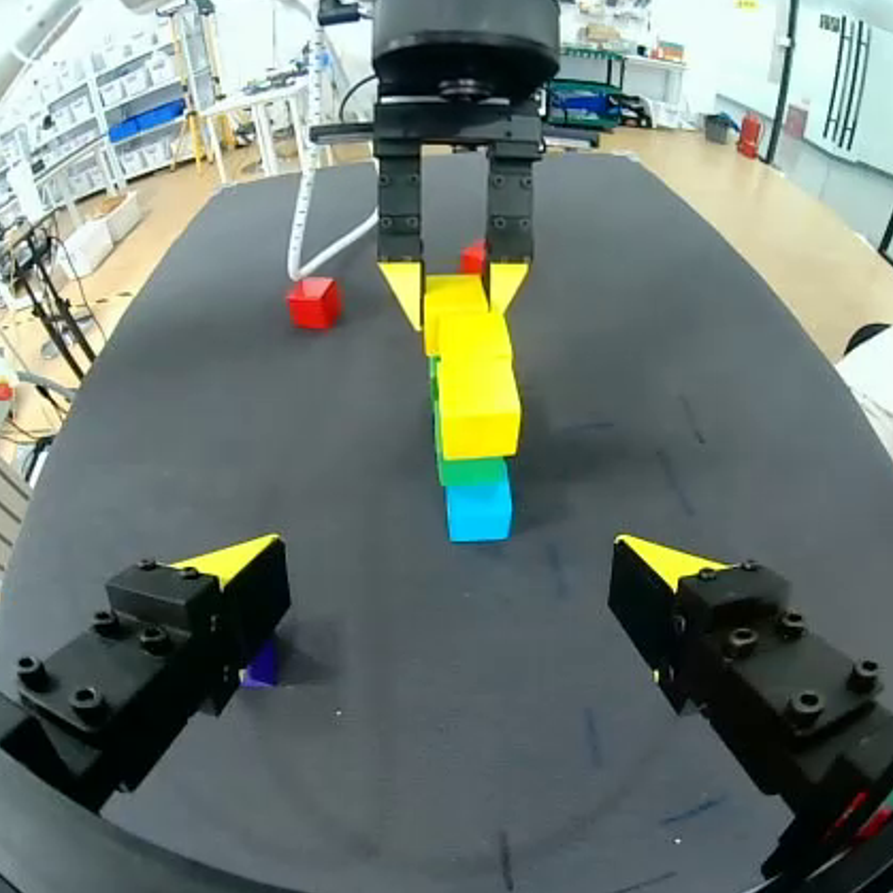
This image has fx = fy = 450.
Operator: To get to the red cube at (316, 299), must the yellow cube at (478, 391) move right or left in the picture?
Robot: Left
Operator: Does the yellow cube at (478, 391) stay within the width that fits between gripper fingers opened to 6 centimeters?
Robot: Yes
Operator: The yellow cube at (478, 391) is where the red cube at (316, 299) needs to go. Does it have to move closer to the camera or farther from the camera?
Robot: Closer
